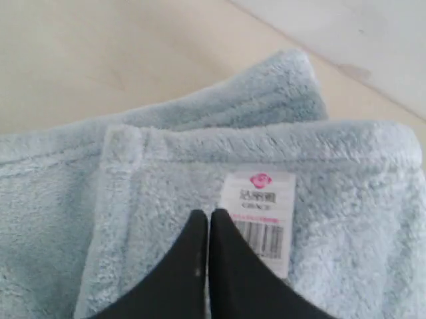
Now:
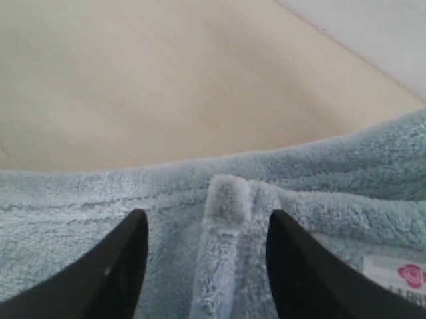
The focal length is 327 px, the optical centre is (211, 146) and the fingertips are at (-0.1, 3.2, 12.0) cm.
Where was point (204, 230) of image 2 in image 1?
[100, 171]
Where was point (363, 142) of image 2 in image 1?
[231, 86]
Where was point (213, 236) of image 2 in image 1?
[108, 175]
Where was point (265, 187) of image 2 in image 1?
[154, 131]
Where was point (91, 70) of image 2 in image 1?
out of view
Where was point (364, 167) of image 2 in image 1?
[233, 106]
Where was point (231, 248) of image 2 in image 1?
[124, 182]
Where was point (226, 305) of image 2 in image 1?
[122, 226]
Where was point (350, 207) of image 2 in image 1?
[217, 136]
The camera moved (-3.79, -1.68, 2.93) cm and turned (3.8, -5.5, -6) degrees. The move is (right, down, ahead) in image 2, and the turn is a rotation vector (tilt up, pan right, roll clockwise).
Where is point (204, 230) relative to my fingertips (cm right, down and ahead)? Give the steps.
Match in image 1: (100, 171)
Lens distortion: small
Without the rotation = (100, 171) rotated by (-3.8, 5.5, 6) degrees = (130, 182)
Parallax in x = 130 - 204 = -74 px
Pixels from centre = 130 - 211 = -81 px
Depth = (focal length × move right - pixels from centre × move ahead) / parallax = (327 × (-3.79) - (-81) × 2.93) / (-74) = (-1239.33 - (-237.33)) / (-74) = -1002 / (-74) = 13.5 cm
Right of the camera = (x - centre x) × depth / focal length = (204 - 211) × 13.5 / 327 = -0.3 cm
Down from the camera = (y - centre y) × depth / focal length = (230 - 146) × 13.5 / 327 = 3.5 cm
Offset = (right, down, depth) - fingertips = (-0.3, 3.5, 13.5) - (-0.1, 3.2, 12.0) = (-0.2, 0.3, 1.5) cm
Between the fingers? maybe
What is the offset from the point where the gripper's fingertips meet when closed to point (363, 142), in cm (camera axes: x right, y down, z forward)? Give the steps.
Match in image 1: (231, 86)
Lens distortion: small
Without the rotation = (231, 86) rotated by (-3.8, 5.5, 6) degrees = (267, 112)
Parallax in x = 267 - 363 = -96 px
Pixels from centre = 267 - 211 = 56 px
Depth = (focal length × move right - pixels from centre × move ahead) / parallax = (327 × (-3.79) - 56 × 2.93) / (-96) = (-1239.33 - 164.08) / (-96) = -1403.41 / (-96) = 14.6 cm
Right of the camera = (x - centre x) × depth / focal length = (363 - 211) × 14.6 / 327 = 6.8 cm
Down from the camera = (y - centre y) × depth / focal length = (142 - 146) × 14.6 / 327 = -0.2 cm
Offset = (right, down, depth) - fingertips = (6.8, -0.2, 14.6) - (-0.1, 3.2, 12.0) = (6.9, -3.4, 2.6) cm
Between the fingers? no
